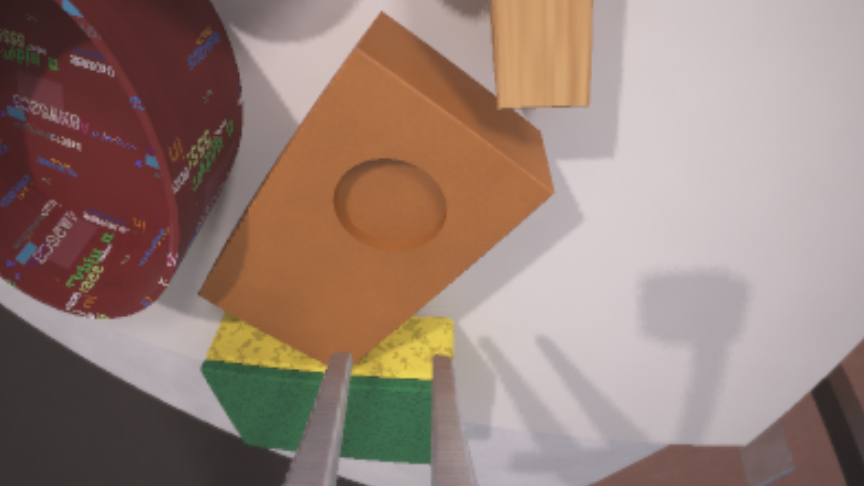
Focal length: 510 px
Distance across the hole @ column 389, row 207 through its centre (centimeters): 3.0
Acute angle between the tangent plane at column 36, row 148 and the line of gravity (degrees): 90
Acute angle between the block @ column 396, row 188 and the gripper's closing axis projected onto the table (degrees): 53
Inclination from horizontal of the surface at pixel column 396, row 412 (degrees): 0
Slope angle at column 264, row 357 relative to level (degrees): 88
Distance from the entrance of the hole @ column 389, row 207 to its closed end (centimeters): 0.4
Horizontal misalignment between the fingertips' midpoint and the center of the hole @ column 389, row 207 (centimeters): 1.9
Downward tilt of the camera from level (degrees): 49
